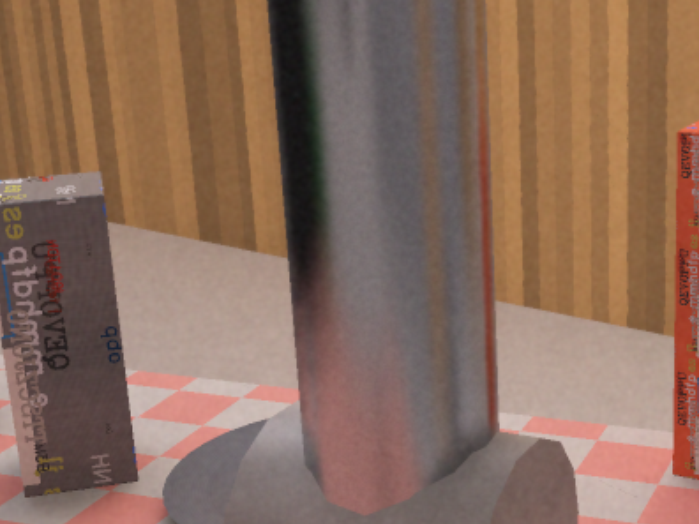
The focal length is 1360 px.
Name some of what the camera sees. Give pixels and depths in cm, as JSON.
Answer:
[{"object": "box", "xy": [60, 330], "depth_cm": 84.3}]

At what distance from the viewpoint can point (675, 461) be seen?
32.55 inches

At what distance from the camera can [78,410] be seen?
2.817 feet

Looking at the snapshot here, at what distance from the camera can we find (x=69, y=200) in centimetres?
82.4

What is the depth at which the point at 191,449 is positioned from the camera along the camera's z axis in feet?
3.030
